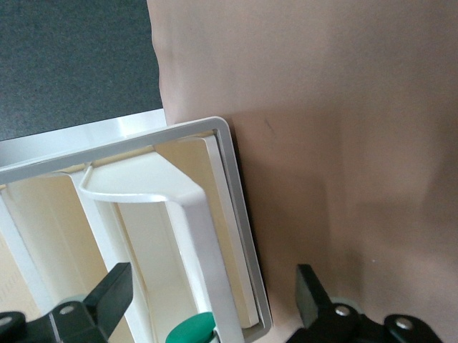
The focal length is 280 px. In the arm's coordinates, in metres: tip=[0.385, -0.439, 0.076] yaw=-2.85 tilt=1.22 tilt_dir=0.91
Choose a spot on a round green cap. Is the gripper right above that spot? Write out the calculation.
Round green cap: pixel (189, 329)
Where the gripper would land: (213, 279)
Gap right in the picture ≈ -0.003 m
Gap up in the picture ≈ -0.054 m
Picture right, in the arm's axes = (cos(yaw), sin(yaw)) = (cos(-2.85), sin(-2.85)) = (-0.958, -0.287)
Picture up, in the arm's axes = (-sin(yaw), cos(yaw)) = (0.287, -0.958)
Move = gap right * picture right + gap up * picture up = -0.003 * (-0.958, -0.287) + (-0.054) * (0.287, -0.958) = (-0.013, 0.053) m
Goal = tip + move = (0.385, -0.439) + (-0.013, 0.053) = (0.372, -0.386) m
Length of the move = sqrt((-0.013)^2 + 0.053^2) = 0.055 m
Lined up (within 0.02 m)? 0.055 >= 0.02, so no
